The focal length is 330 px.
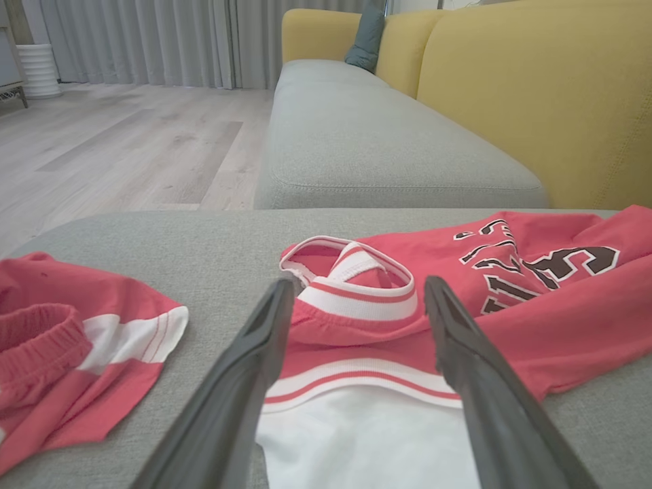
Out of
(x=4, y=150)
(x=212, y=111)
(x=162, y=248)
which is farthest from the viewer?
(x=212, y=111)

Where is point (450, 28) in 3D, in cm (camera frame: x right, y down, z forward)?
(44.5, -77.4, 116.2)

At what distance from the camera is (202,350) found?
20.8 centimetres

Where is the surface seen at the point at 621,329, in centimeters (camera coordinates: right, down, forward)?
(19.5, 5.6, 19.6)

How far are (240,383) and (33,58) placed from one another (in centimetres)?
343.4

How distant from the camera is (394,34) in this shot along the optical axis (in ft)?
5.900

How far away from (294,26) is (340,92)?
169.6 centimetres

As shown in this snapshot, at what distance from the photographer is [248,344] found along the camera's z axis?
0.260 ft

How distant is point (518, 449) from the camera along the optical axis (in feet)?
0.183

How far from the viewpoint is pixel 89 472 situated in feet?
0.494

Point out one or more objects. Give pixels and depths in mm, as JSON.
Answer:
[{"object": "mustard-yellow backrest", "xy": [600, 102], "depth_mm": 540}]

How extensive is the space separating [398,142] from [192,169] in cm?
111.2

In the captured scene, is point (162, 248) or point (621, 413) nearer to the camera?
point (621, 413)

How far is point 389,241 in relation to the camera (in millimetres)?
274

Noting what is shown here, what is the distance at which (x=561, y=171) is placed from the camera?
24.65 inches

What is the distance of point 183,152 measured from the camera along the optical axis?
1.684m

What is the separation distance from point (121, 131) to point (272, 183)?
5.851ft

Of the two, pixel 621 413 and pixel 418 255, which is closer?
pixel 621 413
